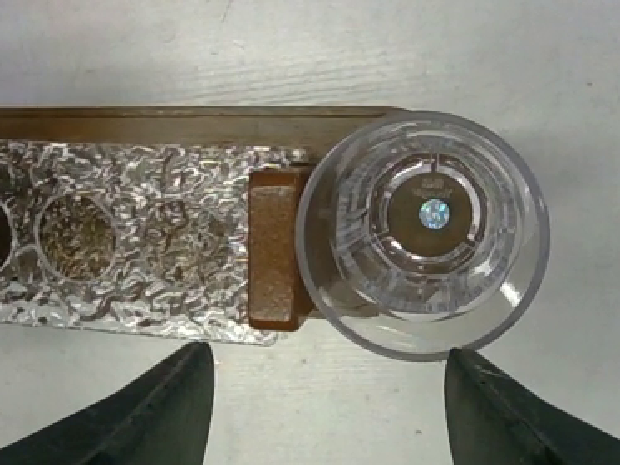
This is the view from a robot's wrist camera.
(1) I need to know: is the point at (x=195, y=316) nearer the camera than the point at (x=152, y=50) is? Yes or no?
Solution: yes
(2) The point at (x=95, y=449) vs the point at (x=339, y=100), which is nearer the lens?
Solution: the point at (x=95, y=449)
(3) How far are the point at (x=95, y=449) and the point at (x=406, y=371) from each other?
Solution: 27.0 centimetres
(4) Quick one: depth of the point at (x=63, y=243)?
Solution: 26.2 centimetres
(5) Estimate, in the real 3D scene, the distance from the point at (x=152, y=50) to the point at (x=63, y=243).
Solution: 12.7 centimetres
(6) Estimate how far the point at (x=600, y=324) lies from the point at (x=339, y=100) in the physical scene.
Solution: 17.1 centimetres
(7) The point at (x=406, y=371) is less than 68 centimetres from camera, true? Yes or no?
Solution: yes
